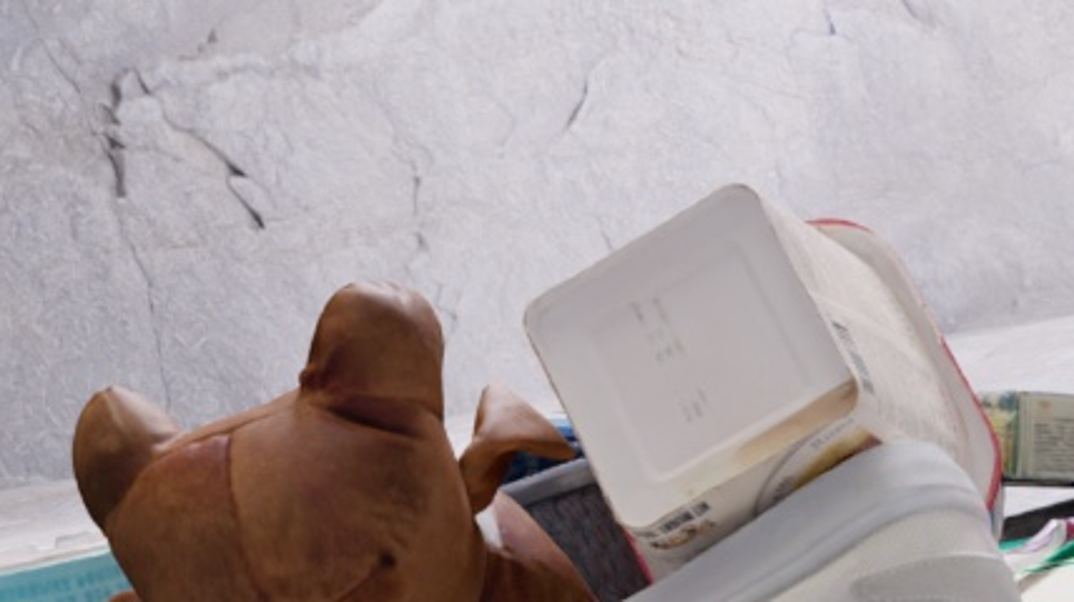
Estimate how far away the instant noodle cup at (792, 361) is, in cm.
67.4
